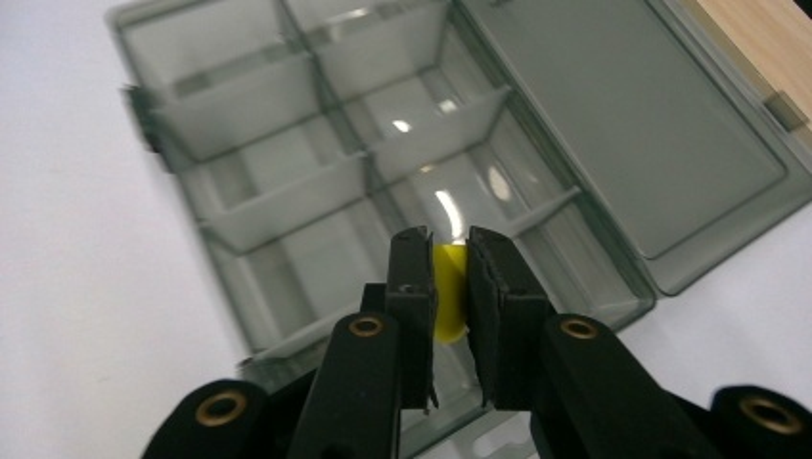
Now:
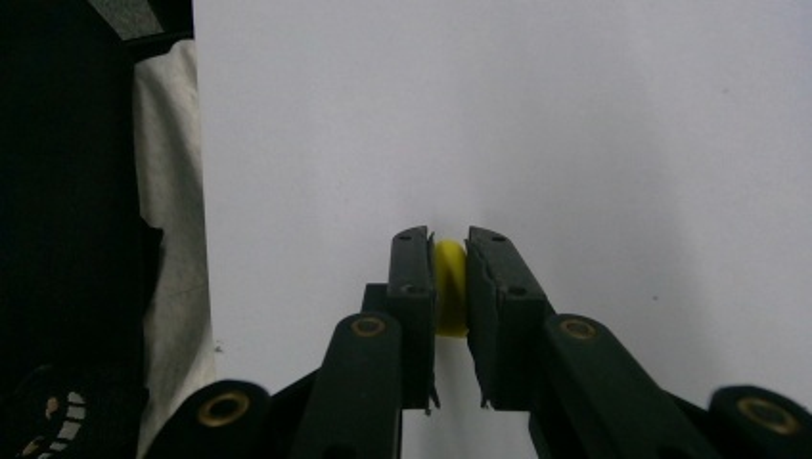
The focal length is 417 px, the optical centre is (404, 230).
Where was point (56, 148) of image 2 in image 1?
out of view
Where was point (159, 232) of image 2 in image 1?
out of view
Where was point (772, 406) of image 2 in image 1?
on the gripper
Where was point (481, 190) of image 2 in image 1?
out of view
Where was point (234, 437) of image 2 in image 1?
on the gripper
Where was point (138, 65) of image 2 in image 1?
out of view
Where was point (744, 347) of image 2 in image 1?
[63, 353]
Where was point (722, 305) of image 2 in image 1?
[48, 327]
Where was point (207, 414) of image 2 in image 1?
on the gripper
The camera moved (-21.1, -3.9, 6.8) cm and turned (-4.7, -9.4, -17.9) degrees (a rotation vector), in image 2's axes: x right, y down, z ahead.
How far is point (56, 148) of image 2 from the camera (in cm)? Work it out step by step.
In image 1: out of view, so can't triangulate
Depth ≈ 17.5 cm
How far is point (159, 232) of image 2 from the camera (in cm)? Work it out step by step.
In image 1: out of view, so can't triangulate
Depth ≈ 21.2 cm
